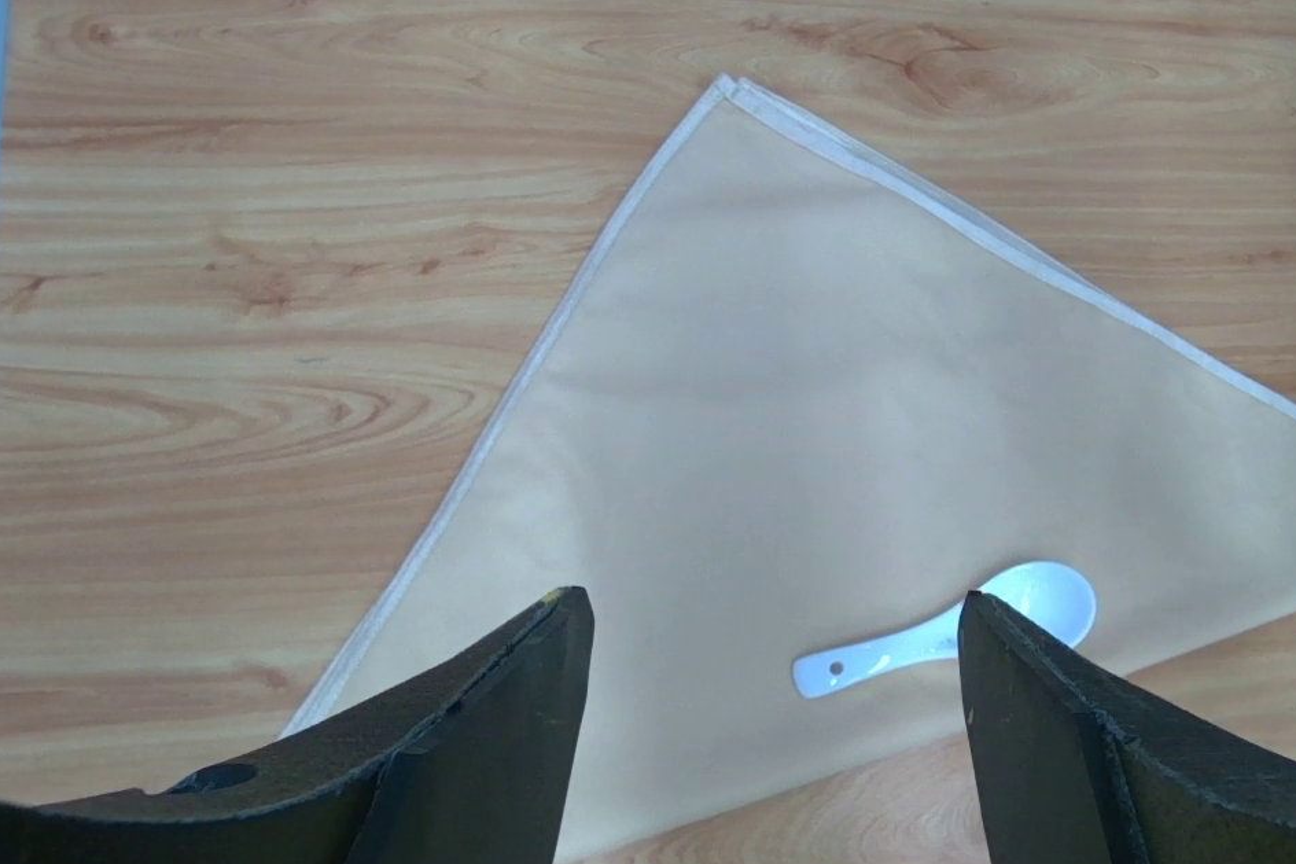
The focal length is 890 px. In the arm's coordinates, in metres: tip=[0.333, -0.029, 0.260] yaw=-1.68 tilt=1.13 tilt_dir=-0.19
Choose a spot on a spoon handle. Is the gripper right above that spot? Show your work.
Spoon handle: at (824, 672)
Spot straight below the gripper: (686, 684)
Gap right in the picture ~ 0.062 m
Gap up in the picture ~ 0.006 m
Picture right, in the arm's axes = (cos(yaw), sin(yaw)) = (cos(-1.68), sin(-1.68)) = (-0.109, -0.994)
Picture up, in the arm's axes = (-sin(yaw), cos(yaw)) = (0.994, -0.109)
Move = gap right * picture right + gap up * picture up = 0.062 * (-0.109, -0.994) + 0.006 * (0.994, -0.109) = (-0.001, -0.062) m
New position = tip + move = (0.333, -0.029) + (-0.001, -0.062) = (0.332, -0.091) m
Distance to move = sqrt((-0.001)**2 + (-0.062)**2) = 0.062 m
Lined up (within 0.02 m)? 0.062 >= 0.02, so no
